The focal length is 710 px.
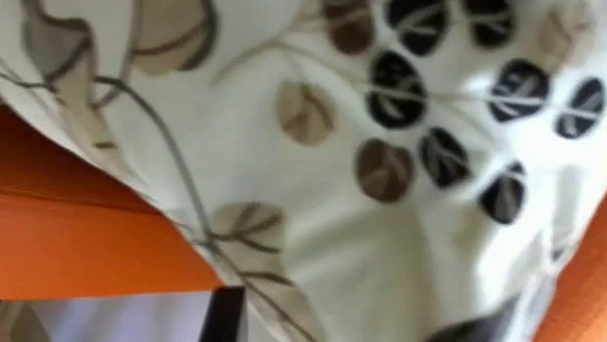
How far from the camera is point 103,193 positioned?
0.462 metres

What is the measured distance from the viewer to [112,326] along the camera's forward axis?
740mm

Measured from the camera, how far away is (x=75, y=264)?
465 millimetres

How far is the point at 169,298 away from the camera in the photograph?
0.694 metres

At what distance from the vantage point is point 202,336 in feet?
0.432

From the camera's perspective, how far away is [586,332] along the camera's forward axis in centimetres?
40.7
